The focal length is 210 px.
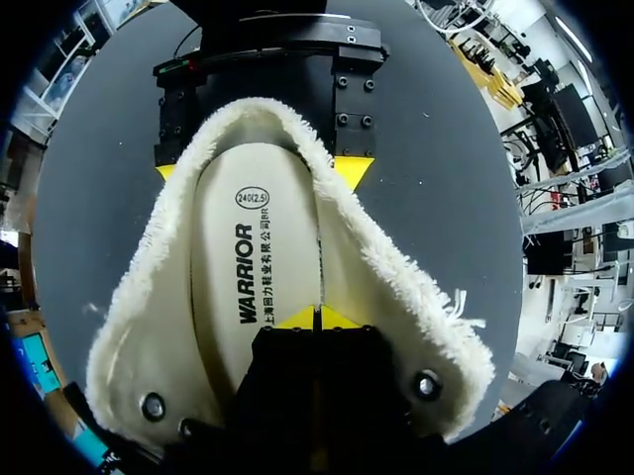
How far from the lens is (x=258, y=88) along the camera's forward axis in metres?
0.13

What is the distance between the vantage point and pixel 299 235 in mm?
102

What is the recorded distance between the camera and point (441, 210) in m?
0.14

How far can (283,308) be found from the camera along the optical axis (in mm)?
102

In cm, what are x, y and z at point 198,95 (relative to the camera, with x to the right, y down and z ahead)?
(-9.7, -11.1, 12.1)

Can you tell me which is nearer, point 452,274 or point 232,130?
point 232,130

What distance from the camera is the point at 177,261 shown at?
66 mm

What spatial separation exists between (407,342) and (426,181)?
4.91 inches

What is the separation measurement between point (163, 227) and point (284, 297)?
2.61 inches

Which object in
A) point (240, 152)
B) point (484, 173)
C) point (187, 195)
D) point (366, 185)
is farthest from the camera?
point (484, 173)

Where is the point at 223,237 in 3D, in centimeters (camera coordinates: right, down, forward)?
(-4.8, 0.2, 9.9)

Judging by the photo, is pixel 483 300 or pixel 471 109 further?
pixel 471 109

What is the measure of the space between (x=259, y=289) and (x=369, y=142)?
91mm

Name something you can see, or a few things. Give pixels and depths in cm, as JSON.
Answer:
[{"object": "pale insole", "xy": [248, 247], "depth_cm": 9.7}]

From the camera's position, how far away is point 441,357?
0.04 metres

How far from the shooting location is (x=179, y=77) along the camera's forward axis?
7.3cm

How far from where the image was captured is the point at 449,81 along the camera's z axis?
165 millimetres
